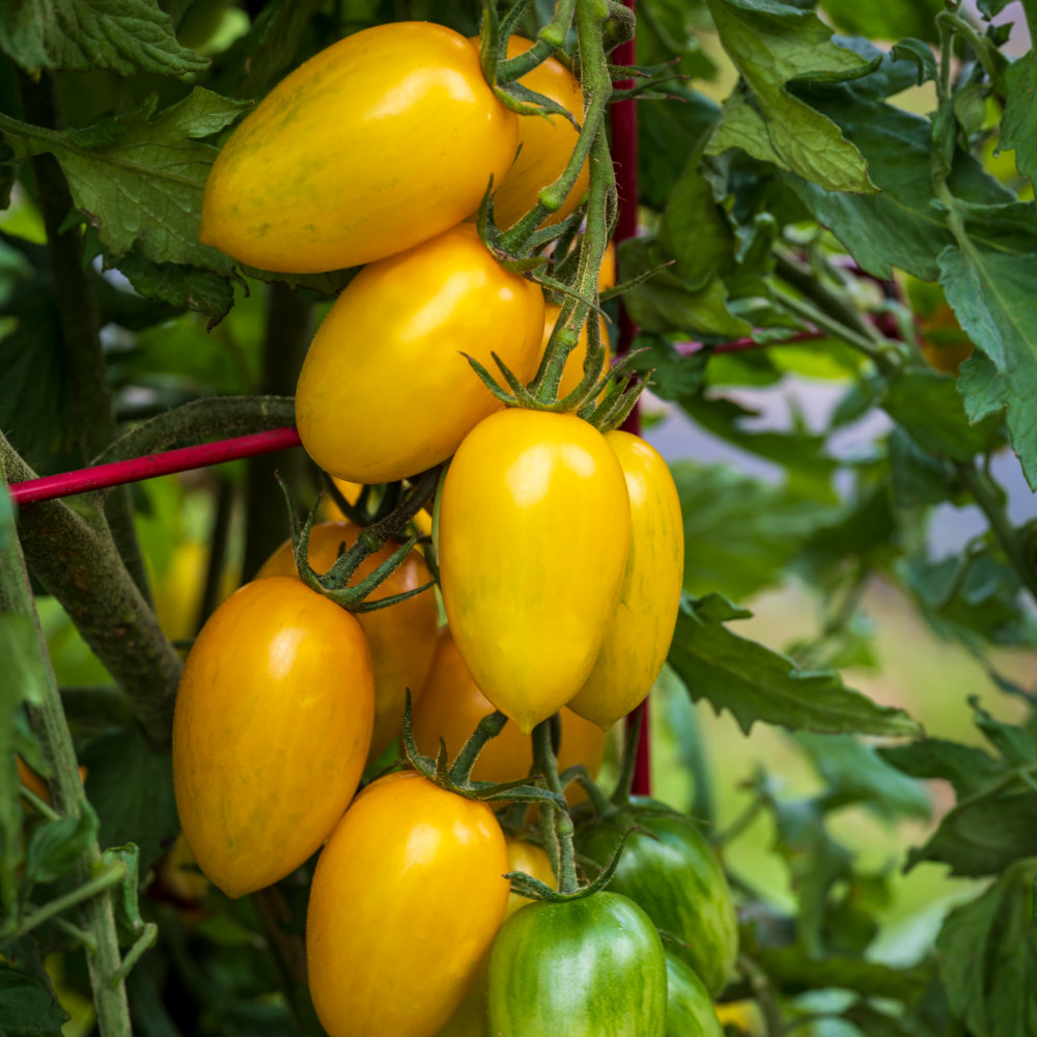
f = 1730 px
At what distance from the camera does the green stem at (556, 813) appear (centimetres)? Roughly is fine. Just the number.
37

At what distance from the camera does the elongated plum tomato at (532, 556) appear (centimetres)? Roughly is fine. Just the number.
32

At what distance from the camera does the red support pole at (152, 466) appear (centimetres)? Roughly is fine. Just the number.
36

At what distance from the camera does the green leaf at (767, 679) appear (centimetres)? Roughly is fine. Just the number.
43

At what distance from the camera does the point at (1012, 334) appear (centimetres)? Roughly is fine. Just the number.
41

At what distance from the camera does the point at (244, 824) appear (centimetres)? Roughly is fine. Just the number.
35

